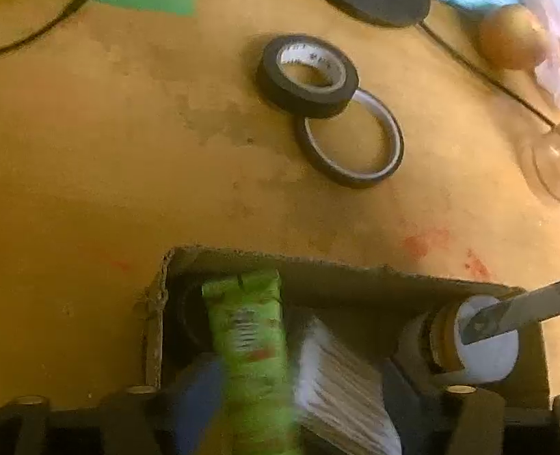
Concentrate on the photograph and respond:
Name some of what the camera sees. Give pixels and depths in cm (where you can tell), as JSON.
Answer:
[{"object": "white jar", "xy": [479, 348], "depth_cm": 26.6}, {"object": "open cardboard box", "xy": [349, 272], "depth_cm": 25.4}, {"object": "green tube", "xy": [254, 375]}]

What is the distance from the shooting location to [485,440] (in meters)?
0.075

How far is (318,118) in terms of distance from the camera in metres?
0.371

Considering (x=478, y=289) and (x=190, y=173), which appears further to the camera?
(x=190, y=173)

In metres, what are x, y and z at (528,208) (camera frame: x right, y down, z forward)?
(0.238, -0.020, 0.450)

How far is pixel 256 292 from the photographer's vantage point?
0.217 m

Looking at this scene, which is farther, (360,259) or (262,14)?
(262,14)

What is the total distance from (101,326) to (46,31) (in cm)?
20.4

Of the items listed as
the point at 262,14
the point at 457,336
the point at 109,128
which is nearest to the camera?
the point at 457,336

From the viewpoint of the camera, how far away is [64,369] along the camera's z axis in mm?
245

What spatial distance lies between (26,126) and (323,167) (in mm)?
199

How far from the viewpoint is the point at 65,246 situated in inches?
10.55

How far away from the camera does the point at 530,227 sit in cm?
44.2

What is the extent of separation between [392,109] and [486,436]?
1.204 feet

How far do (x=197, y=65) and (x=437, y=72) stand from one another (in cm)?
24.0

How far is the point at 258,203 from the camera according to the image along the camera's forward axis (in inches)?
12.89

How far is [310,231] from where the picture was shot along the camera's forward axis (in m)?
0.337

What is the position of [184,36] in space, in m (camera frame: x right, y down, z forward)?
(-0.070, -0.140, 0.351)
